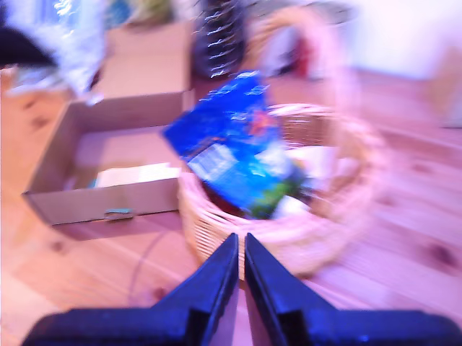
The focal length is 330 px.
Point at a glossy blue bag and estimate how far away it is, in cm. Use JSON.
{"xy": [231, 151], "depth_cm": 32.7}
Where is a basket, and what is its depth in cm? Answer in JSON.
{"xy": [339, 215], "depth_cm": 29.6}
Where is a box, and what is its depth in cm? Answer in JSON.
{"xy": [66, 144], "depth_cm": 50.9}
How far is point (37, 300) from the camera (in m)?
0.374
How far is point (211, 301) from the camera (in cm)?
8.0
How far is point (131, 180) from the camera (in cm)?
49.5
